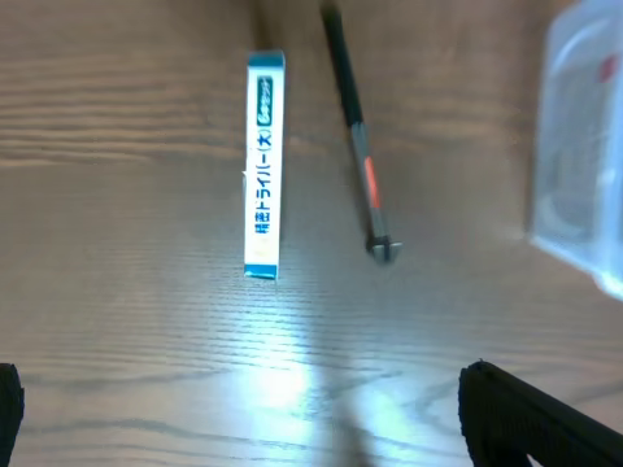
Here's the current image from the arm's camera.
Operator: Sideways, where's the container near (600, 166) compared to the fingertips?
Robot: 18.7 cm right or so.
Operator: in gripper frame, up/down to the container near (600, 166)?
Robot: 0.6 cm up in the wrist view.
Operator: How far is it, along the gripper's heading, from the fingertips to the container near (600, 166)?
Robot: About 14.7 cm, forward only.
